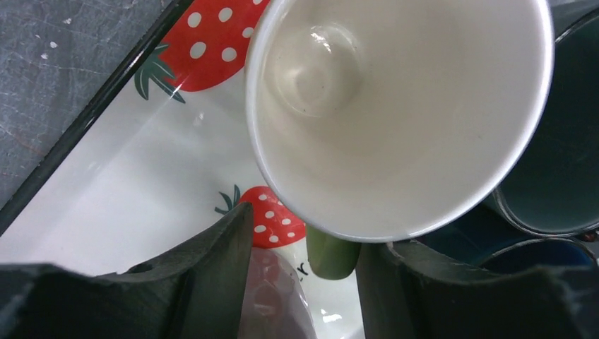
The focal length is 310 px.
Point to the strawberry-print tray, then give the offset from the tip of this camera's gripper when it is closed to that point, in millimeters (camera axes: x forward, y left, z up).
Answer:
(107, 212), offset (26, 112, -5)

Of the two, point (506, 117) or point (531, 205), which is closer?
point (506, 117)

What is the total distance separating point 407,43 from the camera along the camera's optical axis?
124mm

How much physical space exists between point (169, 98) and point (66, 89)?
0.05 m

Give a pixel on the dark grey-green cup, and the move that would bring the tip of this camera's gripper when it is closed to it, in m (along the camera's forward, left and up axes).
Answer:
(558,176), offset (-0.001, -0.127, 0.016)

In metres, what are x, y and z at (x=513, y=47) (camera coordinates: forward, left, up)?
(0.084, -0.058, 0.034)

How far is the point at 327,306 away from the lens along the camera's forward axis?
9.32 inches

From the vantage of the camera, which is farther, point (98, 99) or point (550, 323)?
point (98, 99)

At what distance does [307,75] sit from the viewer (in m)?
0.16

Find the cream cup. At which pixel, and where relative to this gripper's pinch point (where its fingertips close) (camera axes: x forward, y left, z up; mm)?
[395, 106], offset (-15, -42, 47)

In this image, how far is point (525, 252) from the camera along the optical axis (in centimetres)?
12.9

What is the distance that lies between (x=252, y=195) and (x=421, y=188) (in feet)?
0.37

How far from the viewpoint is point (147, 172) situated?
172 millimetres

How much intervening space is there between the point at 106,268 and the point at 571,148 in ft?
0.88

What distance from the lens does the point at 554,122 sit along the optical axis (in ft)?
0.51

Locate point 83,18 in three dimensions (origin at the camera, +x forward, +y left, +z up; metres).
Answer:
(0.143, 0.104, 0.072)

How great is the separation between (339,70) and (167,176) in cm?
11.3

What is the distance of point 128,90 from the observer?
150 mm

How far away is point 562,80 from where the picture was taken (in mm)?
149
